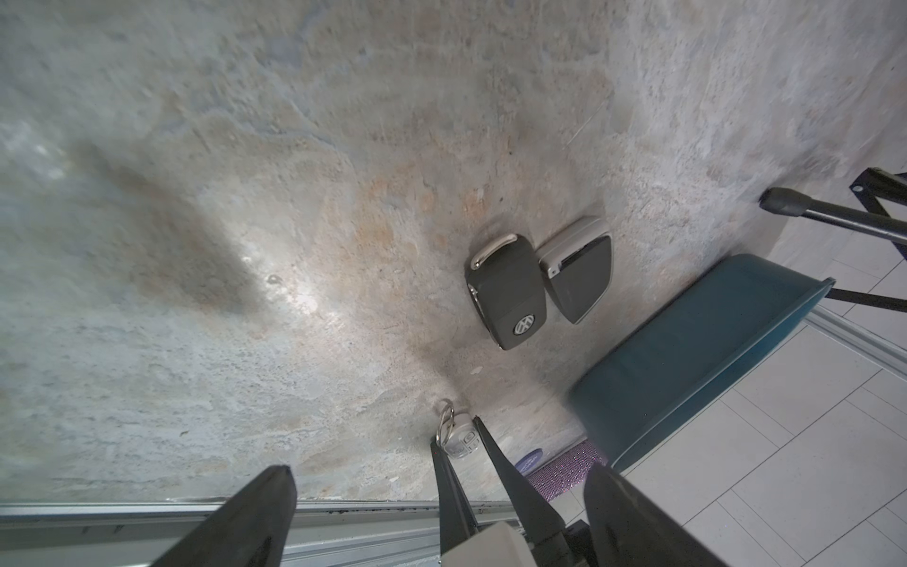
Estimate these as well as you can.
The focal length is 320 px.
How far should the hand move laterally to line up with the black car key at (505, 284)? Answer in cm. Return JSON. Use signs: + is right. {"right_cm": 2.8}
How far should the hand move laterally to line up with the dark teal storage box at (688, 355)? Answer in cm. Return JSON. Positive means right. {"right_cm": 20.7}
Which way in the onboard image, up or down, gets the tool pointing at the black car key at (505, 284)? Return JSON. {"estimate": "up"}
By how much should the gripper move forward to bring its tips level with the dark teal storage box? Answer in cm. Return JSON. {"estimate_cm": 15.3}
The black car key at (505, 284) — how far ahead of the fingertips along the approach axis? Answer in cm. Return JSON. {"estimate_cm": 6.3}
